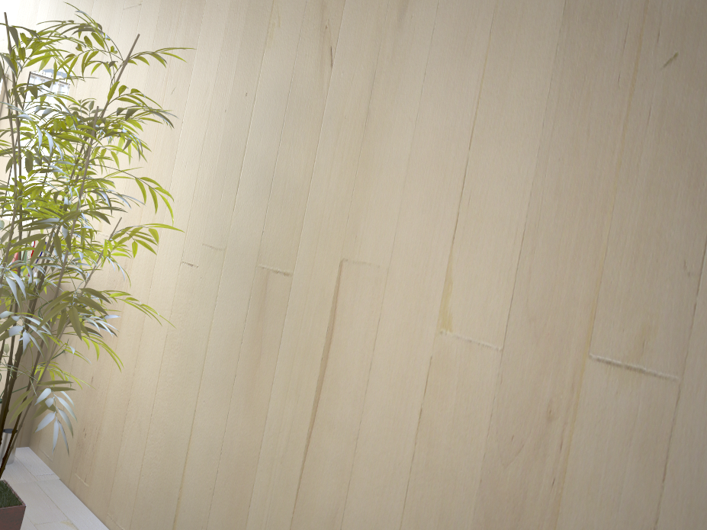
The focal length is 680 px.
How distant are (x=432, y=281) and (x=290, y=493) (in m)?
0.74

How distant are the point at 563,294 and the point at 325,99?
37.6 inches

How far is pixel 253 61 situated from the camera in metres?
2.26

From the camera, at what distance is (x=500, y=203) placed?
59.7 inches

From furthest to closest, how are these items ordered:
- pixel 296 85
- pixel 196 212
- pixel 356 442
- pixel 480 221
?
pixel 196 212
pixel 296 85
pixel 356 442
pixel 480 221

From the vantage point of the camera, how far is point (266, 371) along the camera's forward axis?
203 cm

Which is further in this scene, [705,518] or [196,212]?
[196,212]

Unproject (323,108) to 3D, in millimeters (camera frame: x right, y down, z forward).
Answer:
(-88, -463, 1976)

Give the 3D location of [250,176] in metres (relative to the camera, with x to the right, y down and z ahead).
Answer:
(-0.34, -0.29, 2.20)

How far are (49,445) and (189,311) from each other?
47.7 inches

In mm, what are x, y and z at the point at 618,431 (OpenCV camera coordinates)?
(494, 310, 1287)

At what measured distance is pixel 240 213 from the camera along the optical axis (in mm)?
2212

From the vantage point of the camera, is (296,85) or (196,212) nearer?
(296,85)

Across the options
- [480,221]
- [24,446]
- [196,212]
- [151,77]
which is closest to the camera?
[480,221]

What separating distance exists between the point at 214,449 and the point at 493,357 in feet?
3.53

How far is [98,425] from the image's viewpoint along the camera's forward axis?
2731mm

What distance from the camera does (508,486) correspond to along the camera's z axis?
4.71 feet

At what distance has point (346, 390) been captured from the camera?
5.87 ft

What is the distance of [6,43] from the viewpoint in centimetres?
421

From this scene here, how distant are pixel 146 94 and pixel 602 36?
77.8 inches

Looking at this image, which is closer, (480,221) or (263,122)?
(480,221)

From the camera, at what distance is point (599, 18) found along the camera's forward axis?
54.8 inches

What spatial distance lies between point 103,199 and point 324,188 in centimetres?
67
